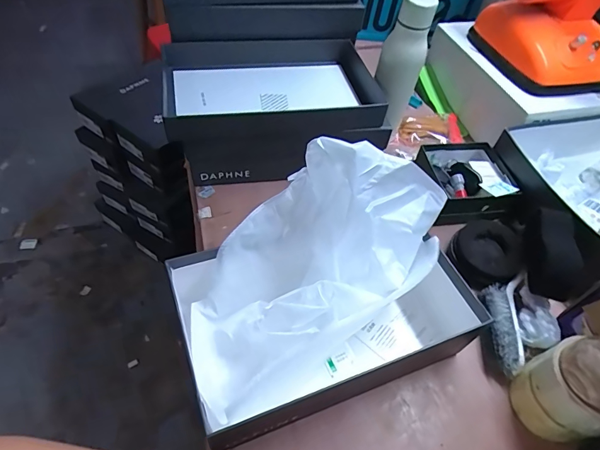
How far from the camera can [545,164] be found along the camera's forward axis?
0.59 metres

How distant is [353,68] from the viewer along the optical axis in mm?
659

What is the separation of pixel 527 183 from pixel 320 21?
0.40 meters

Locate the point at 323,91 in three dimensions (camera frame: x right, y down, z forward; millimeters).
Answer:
(41, -237, 689)

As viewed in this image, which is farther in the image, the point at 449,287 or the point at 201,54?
the point at 201,54

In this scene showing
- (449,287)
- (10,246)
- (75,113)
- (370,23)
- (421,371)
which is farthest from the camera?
(10,246)

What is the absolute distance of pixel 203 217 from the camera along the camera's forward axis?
56.3 centimetres

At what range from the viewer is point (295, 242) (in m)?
0.44

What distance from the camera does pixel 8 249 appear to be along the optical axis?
125.6 cm

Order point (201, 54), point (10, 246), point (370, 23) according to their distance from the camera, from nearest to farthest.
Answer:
1. point (201, 54)
2. point (370, 23)
3. point (10, 246)

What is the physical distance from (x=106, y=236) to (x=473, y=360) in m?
1.16

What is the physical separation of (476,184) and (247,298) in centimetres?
38.1

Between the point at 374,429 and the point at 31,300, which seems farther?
the point at 31,300

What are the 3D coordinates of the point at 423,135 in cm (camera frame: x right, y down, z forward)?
(22.6, -16.3, 71.2)

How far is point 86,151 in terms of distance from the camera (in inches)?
44.16

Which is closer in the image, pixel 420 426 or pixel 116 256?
pixel 420 426

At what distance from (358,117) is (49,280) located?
110.5cm

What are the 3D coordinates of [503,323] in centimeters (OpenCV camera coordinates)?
(24.2, 11.6, 46.3)

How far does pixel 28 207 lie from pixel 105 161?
422 millimetres

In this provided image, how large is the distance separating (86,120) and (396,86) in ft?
2.75

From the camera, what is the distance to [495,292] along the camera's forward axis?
1.621 ft

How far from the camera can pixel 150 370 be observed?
1.09 metres

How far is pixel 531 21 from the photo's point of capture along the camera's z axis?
0.66 meters
